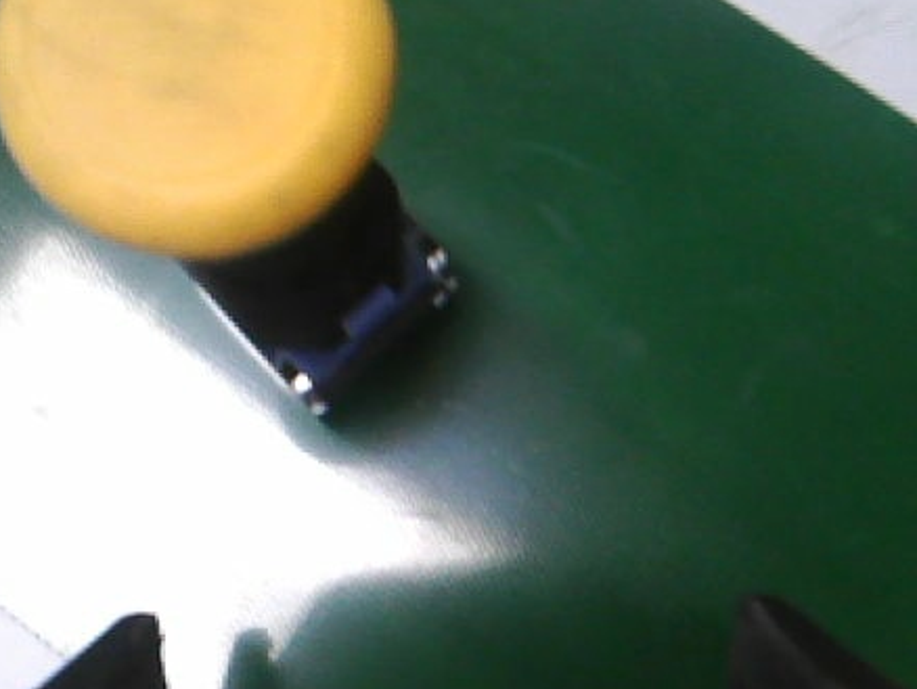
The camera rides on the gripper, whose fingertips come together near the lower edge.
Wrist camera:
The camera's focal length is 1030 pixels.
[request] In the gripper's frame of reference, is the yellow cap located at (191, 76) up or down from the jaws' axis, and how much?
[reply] 7 cm up
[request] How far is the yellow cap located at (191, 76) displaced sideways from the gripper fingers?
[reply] 2 cm left
